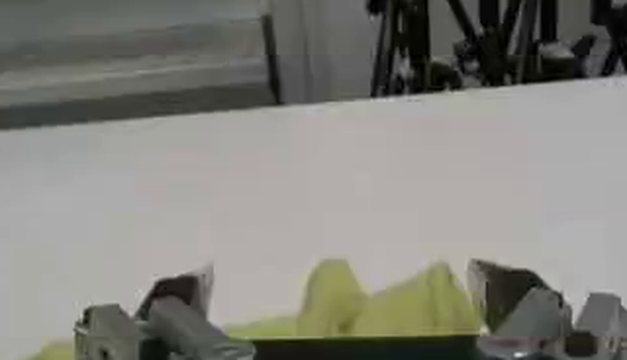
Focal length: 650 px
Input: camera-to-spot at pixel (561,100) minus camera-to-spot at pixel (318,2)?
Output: -1.00 meters
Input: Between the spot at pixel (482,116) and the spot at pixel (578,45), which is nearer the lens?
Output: The spot at pixel (482,116)
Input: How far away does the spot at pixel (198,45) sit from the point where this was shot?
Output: 1.29 meters
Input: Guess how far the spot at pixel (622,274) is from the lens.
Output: 0.35 meters
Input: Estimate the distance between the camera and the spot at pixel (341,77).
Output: 1.67 meters
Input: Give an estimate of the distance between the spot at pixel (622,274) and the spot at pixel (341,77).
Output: 1.37 meters
